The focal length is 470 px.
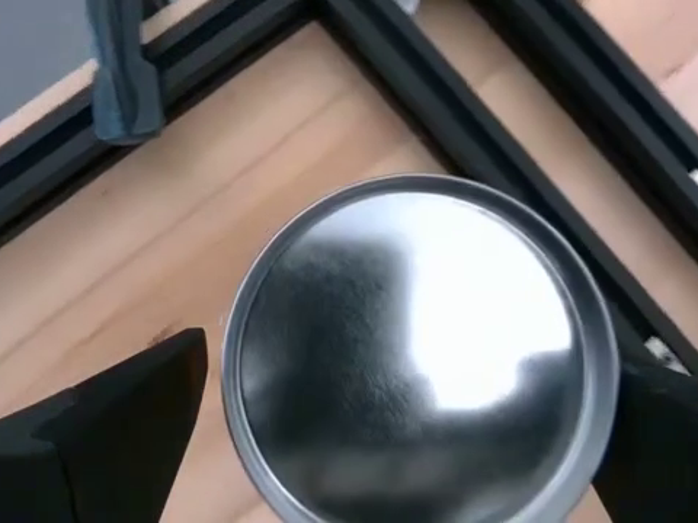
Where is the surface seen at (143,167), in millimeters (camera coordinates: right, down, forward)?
(-81, -37, 184)

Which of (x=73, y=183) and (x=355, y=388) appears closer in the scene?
(x=355, y=388)

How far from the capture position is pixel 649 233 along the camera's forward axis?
0.181 metres

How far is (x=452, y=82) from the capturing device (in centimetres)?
17.0

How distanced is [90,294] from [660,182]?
217mm

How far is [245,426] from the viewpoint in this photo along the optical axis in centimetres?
8.2

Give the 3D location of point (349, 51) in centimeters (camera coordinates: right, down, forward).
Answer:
(0.0, -8.5, 19.2)

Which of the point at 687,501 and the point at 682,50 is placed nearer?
the point at 687,501

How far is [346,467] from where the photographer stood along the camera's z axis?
81 millimetres

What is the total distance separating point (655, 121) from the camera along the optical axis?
17.4 cm

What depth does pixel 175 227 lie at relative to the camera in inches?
7.13

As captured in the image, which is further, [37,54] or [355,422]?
[37,54]

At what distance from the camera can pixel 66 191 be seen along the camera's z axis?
0.178 metres

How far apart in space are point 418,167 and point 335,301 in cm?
11.4

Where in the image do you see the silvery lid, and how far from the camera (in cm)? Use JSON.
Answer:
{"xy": [419, 342], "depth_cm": 8.6}

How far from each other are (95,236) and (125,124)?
4.9 cm

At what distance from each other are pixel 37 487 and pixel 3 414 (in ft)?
0.501

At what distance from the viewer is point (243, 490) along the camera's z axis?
6.71 inches
